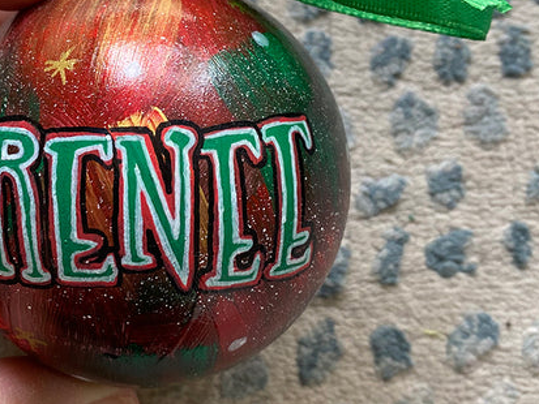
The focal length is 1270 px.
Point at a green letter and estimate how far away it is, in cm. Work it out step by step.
Position in the image: (158, 202)
Endpoints: (149, 132), (183, 291)
Apparent span = √((183 - 149)² + (291 - 132)²) = 163 px
Real span ≈ 2.9 cm
Distance = focal length · real span / apparent span = 1270 · 2.9 / 163 = 22.6 cm
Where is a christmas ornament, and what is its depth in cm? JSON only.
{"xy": [180, 106], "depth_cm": 22.8}
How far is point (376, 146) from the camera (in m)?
0.315
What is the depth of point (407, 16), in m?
0.252
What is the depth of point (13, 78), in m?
0.237
